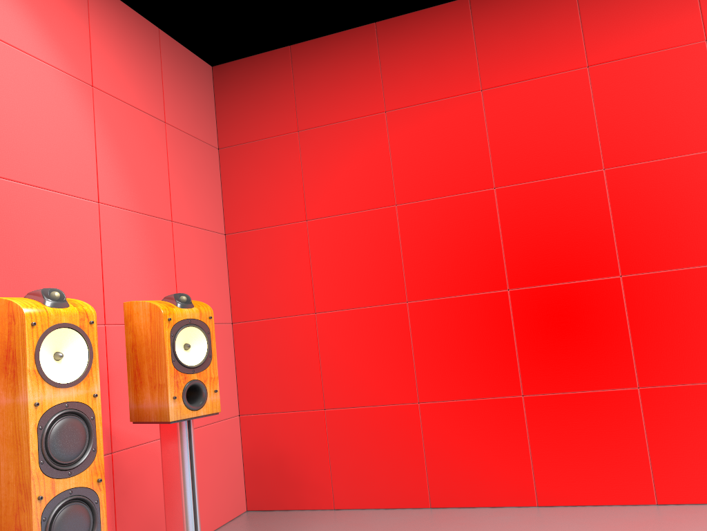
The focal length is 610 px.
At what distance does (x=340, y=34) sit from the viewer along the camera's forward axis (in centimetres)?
332

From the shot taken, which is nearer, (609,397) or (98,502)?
(98,502)

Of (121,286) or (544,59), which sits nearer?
(121,286)

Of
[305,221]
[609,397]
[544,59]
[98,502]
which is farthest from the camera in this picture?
[305,221]

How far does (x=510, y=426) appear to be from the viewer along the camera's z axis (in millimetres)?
2869

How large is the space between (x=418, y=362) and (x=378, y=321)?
29 cm

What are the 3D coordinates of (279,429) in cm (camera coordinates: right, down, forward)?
(-39, 86, 324)

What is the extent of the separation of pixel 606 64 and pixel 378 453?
217cm

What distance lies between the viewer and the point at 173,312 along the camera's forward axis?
2.00 metres

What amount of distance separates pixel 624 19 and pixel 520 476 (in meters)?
2.18

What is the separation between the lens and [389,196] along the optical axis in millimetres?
3156

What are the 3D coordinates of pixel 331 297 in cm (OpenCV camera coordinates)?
(-11, 17, 321)

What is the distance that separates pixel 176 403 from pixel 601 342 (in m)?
1.88

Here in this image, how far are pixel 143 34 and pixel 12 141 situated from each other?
3.56ft

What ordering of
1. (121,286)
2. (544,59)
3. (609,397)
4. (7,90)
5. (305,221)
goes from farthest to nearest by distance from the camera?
(305,221) > (544,59) > (609,397) > (121,286) > (7,90)

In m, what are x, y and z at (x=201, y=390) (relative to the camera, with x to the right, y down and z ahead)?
(-0.51, 0.42, 2.04)

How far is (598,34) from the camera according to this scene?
2.89 meters

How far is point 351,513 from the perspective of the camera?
119 inches

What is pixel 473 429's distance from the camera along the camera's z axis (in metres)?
2.92

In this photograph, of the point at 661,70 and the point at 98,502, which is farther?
the point at 661,70

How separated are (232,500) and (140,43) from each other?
231 centimetres

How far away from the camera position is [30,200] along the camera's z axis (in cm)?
217

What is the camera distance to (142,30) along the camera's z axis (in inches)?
117
